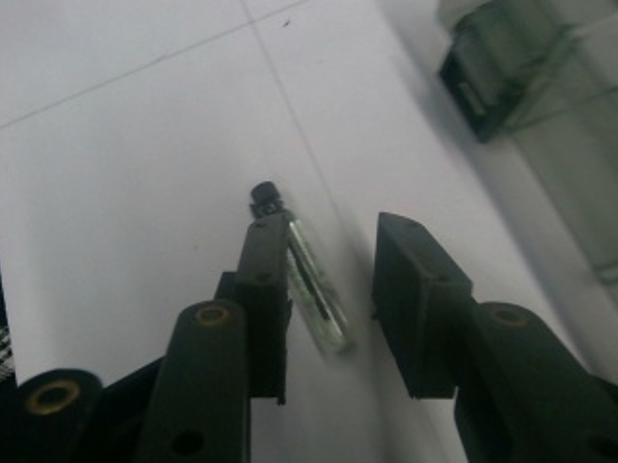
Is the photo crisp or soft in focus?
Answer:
It is soft and somewhat blurry.
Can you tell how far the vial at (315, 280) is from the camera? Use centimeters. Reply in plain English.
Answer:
The camera is 11.6 cm from the vial at (315, 280).
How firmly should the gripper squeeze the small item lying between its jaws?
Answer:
It should squeeze gently, because the item looks like it could be glass and might break.
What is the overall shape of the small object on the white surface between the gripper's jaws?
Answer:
It is a slim, elongated cylinder.
